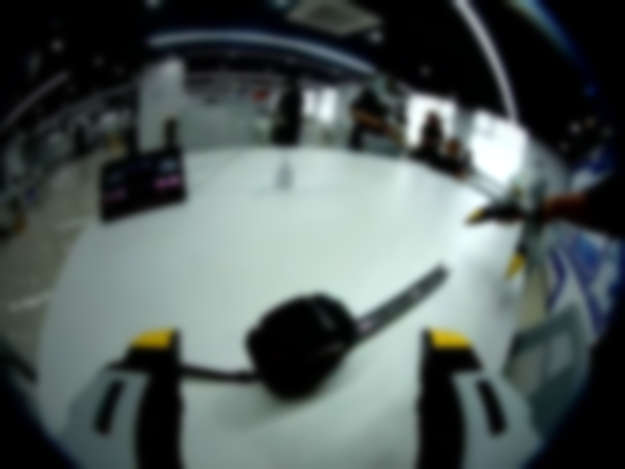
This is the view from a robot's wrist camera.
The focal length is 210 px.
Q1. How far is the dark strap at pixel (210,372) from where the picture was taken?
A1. 14.0 centimeters

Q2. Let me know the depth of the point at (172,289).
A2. 22.2 centimeters

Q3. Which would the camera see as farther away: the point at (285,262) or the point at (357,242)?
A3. the point at (357,242)

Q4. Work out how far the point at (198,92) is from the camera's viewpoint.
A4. 444.1 centimeters

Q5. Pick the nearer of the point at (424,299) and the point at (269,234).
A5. the point at (424,299)

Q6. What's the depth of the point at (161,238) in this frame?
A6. 30.0 centimeters

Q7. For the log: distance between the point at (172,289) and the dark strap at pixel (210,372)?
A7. 13.3 centimeters

